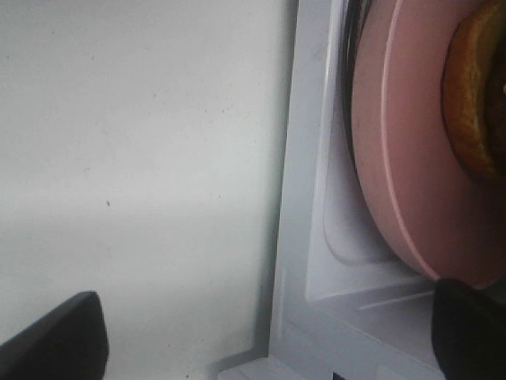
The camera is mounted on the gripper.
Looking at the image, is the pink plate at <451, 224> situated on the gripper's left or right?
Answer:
My answer: right.
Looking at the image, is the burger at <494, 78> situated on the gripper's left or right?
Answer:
My answer: right.
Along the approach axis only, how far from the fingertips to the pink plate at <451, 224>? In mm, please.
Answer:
Still 150 millimetres.
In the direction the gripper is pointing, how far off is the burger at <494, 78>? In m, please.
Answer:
Around 0.133 metres forward.
